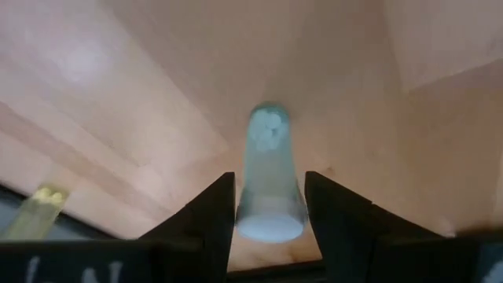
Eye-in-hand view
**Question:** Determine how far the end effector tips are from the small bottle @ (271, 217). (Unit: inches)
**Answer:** approximately 0.7 inches

